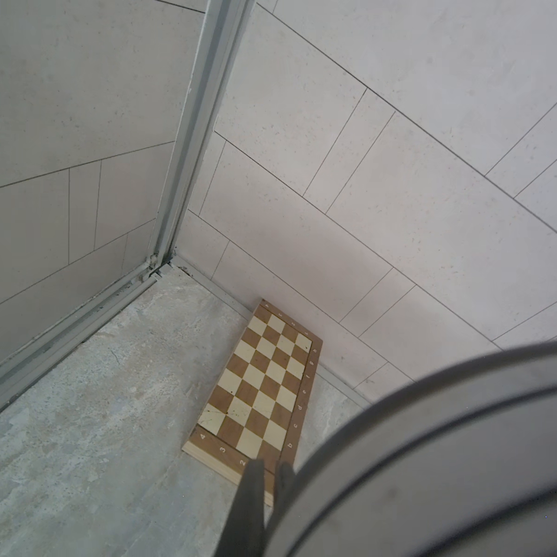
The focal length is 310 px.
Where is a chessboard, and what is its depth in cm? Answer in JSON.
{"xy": [249, 424], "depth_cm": 36.5}
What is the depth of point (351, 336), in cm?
49.8
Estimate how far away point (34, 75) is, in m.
0.217
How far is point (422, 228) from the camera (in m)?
0.375
